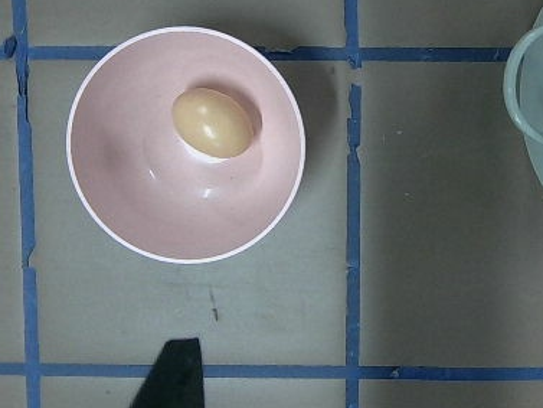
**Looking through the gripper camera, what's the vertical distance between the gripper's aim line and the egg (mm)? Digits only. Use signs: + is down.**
-21

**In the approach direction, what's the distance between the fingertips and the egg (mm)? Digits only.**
289

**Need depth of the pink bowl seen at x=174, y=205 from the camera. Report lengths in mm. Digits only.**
468

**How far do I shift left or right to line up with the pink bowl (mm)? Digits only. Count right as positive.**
-137

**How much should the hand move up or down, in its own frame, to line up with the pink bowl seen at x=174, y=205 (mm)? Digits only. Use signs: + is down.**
41

